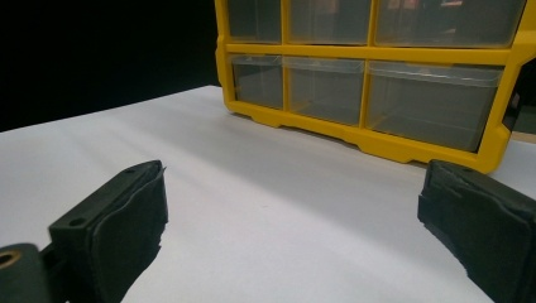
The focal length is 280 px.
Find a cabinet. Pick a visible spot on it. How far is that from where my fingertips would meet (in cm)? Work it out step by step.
Where the fingertips would meet: pixel (289, 167), depth ≈ 11.2 cm
Cabinet: pixel (379, 53), depth ≈ 28.5 cm
Forward = object depth - fingertip depth = 28.5 - 11.2 = 17.3 cm
Right of the fingertips ≈ 10.8 cm
Down from the fingertips ≈ -10.8 cm
Distance = √(forward² + right² + down²) = √(17.3² + 10.8² + (-10.8)²) = 23.1 cm
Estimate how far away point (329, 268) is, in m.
0.18
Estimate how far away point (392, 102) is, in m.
0.30
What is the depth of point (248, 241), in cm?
21.0
